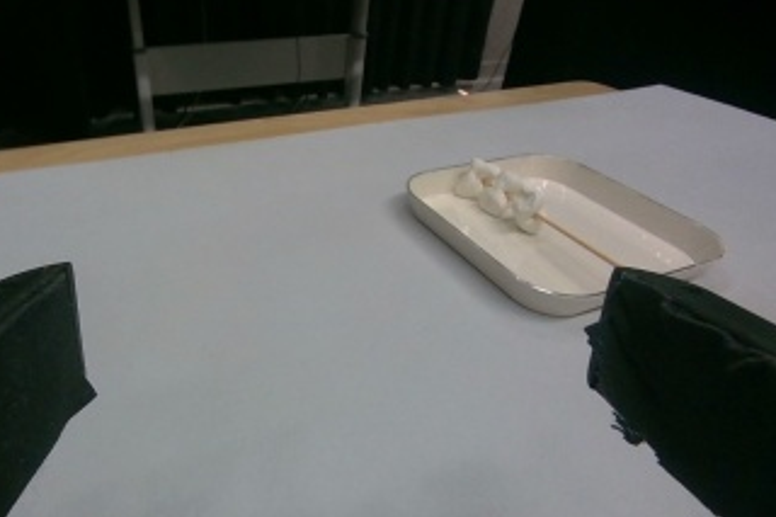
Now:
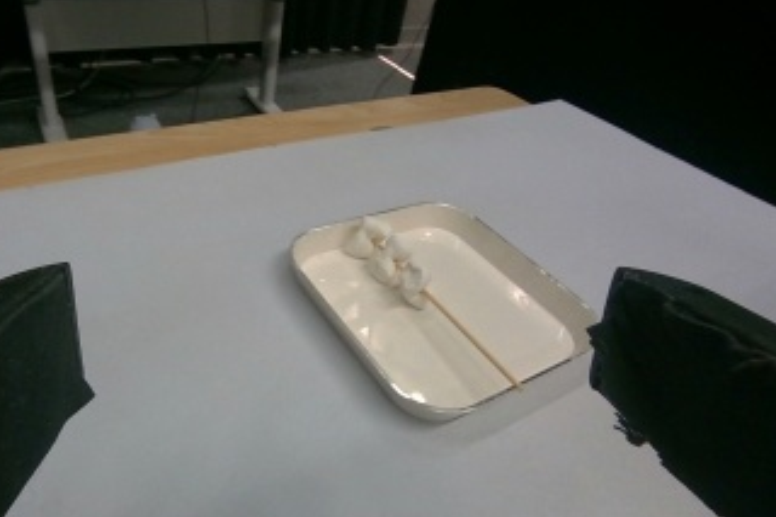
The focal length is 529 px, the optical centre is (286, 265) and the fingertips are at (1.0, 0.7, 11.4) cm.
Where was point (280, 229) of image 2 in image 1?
[392, 178]
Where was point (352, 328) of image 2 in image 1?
[474, 240]
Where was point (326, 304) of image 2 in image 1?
[445, 225]
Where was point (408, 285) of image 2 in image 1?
[522, 208]
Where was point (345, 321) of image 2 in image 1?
[466, 232]
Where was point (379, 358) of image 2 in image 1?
[500, 267]
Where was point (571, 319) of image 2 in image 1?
[684, 242]
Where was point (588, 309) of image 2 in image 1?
[704, 228]
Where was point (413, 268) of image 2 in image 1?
[526, 193]
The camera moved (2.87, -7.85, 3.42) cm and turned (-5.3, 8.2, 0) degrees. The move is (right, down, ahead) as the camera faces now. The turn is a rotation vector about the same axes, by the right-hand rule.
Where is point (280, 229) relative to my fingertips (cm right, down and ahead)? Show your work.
Match in image 1: (392, 178)
Lens distortion: small
Corrected for the turn = (392, 178) rotated by (5.3, -8.2, 0) degrees = (316, 129)
Shift in y = 129 - 229 = -100 px
Pixels from centre = 129 - 265 = -136 px
Depth = (focal length * move down - pixels from centre * move ahead) / shift = (529 * (-7.85) - (-136) * 3.42) / (-100) = (-4152.65 - (-465.12)) / (-100) = -3687.53 / (-100) = 36.9 cm
Right of the camera = (x - centre x) * depth / focal length = (280 - 286) * 36.9 / 529 = -0.4 cm
Down from the camera = (y - centre y) * depth / focal length = (229 - 265) * 36.9 / 529 = -2.5 cm
From the fingertips = (right, down, depth) - fingertips = (-0.4, -2.5, 36.9) - (1.0, 0.7, 11.4) = (-1.4, -3.2, 25.5) cm
Between the fingers? no
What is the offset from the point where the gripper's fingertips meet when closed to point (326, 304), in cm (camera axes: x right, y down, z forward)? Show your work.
Match in image 1: (445, 225)
Lens distortion: small
Corrected for the turn = (445, 225) rotated by (5.3, -8.2, 0) degrees = (367, 177)
Shift in y = 177 - 304 = -127 px
Pixels from centre = 177 - 265 = -88 px
Depth = (focal length * move down - pixels from centre * move ahead) / shift = (529 * (-7.85) - (-88) * 3.42) / (-127) = (-4152.65 - (-300.96)) / (-127) = -3851.69 / (-127) = 30.3 cm
Right of the camera = (x - centre x) * depth / focal length = (326 - 286) * 30.3 / 529 = 2.3 cm
Down from the camera = (y - centre y) * depth / focal length = (304 - 265) * 30.3 / 529 = 2.2 cm
From the fingertips = (right, down, depth) - fingertips = (2.3, 2.2, 30.3) - (1.0, 0.7, 11.4) = (1.3, 1.5, 18.9) cm
Between the fingers? no
